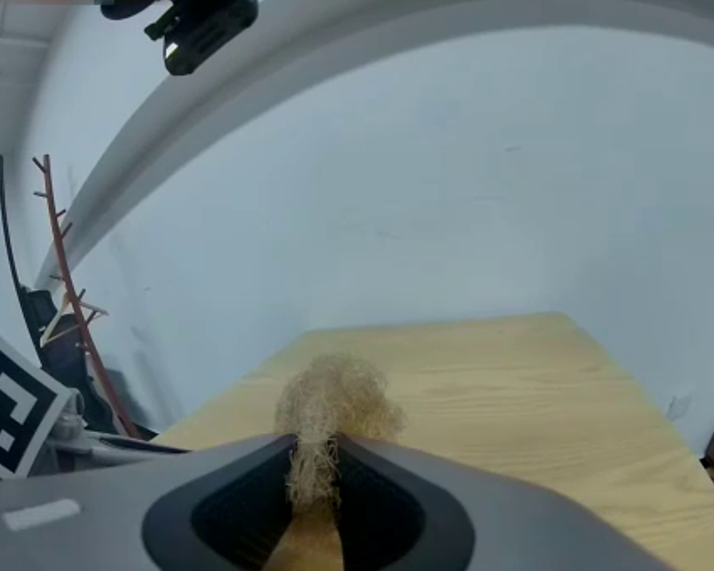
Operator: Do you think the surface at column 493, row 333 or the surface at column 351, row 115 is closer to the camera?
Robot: the surface at column 493, row 333
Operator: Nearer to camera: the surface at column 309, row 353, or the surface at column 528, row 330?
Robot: the surface at column 528, row 330
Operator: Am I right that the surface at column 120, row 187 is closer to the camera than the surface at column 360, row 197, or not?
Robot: no
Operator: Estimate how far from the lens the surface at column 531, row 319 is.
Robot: 43.3 cm
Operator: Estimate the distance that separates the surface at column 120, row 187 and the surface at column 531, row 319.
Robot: 140.1 cm
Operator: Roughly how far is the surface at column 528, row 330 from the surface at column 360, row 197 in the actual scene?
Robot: 39.8 cm
